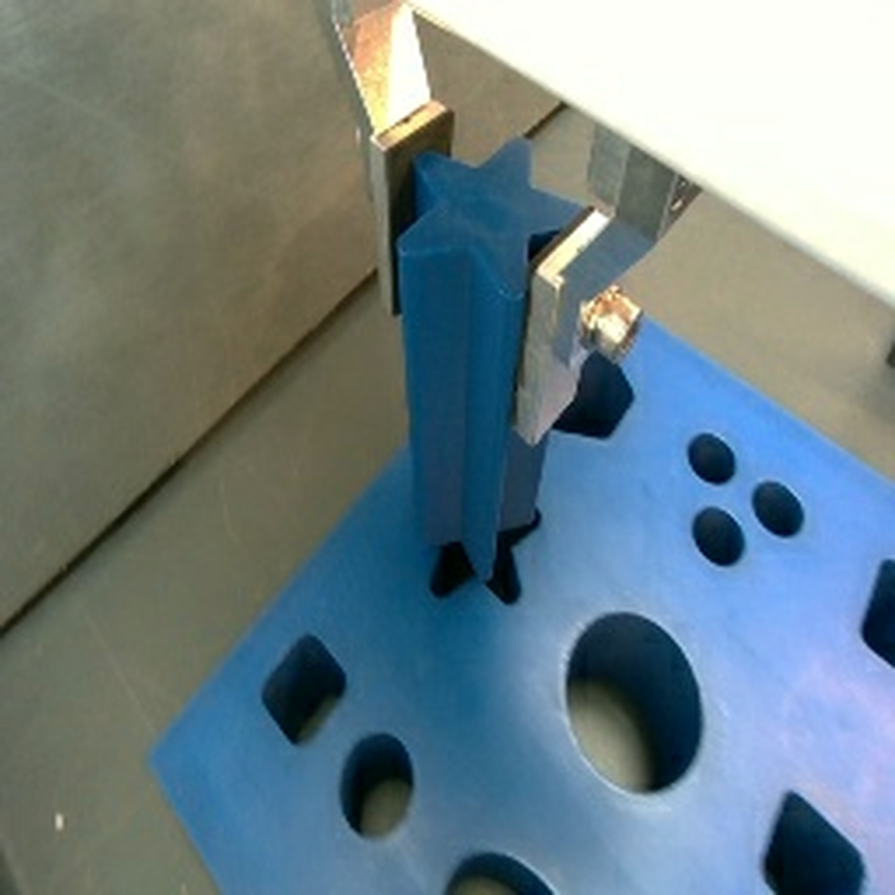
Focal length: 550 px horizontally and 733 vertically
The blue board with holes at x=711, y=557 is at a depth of 20.9cm.
